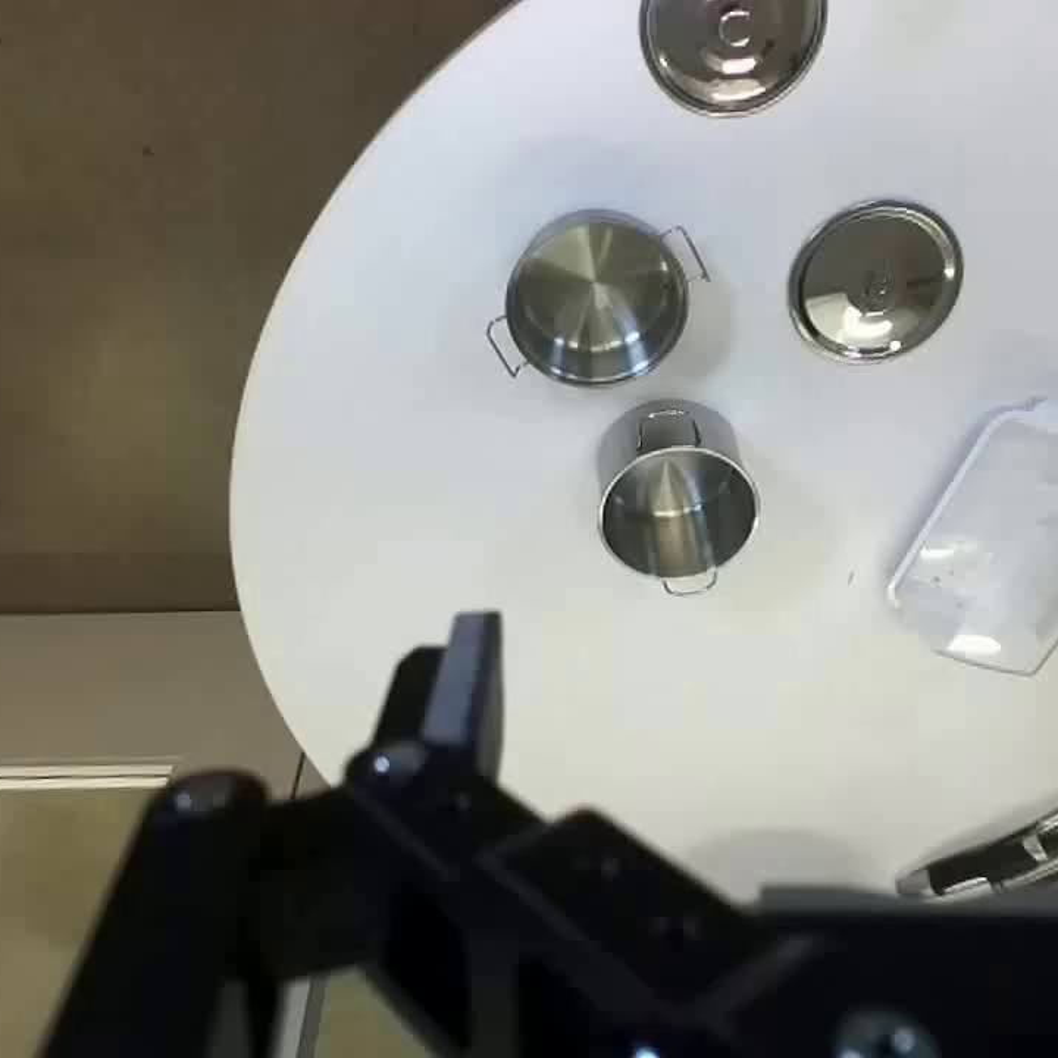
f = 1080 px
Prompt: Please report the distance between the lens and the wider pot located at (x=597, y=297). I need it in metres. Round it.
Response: about 0.62 m

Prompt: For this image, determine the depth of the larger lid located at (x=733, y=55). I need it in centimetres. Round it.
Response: about 55 cm

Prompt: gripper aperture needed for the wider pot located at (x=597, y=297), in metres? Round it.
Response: about 0.10 m

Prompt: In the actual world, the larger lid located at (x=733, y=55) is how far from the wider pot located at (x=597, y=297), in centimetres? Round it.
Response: about 15 cm

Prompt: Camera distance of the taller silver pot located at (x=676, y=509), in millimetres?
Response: about 672 mm

